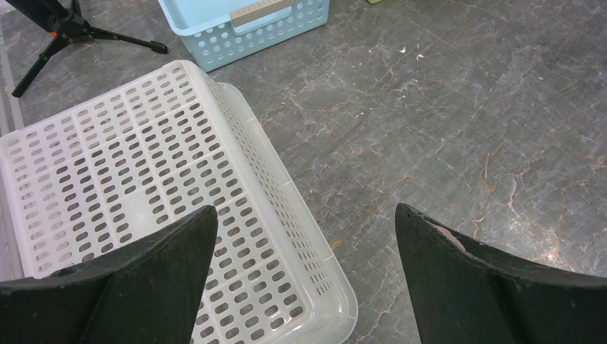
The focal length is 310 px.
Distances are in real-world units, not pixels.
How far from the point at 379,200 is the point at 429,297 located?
0.253 m

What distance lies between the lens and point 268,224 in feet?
0.806

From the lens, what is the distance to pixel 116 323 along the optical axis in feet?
0.231

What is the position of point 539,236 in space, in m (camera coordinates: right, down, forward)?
(0.254, 0.069, 0.337)

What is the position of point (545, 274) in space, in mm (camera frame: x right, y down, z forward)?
(53, 23, 68)

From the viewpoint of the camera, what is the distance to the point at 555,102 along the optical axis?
39.4cm

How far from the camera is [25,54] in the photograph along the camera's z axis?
0.441 metres

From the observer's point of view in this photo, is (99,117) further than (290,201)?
No

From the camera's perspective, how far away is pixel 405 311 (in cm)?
31.5

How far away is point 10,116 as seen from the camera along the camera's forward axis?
1.327ft

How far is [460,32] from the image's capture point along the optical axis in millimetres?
437

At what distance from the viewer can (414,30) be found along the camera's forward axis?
1.443ft

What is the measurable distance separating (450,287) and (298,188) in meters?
0.277

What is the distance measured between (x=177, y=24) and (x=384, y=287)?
0.373m

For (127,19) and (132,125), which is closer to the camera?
(132,125)

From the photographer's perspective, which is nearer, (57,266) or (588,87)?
(57,266)

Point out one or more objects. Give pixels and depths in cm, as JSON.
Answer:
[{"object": "basket", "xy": [142, 186], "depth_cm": 25.3}]

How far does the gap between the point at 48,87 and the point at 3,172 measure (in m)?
0.215
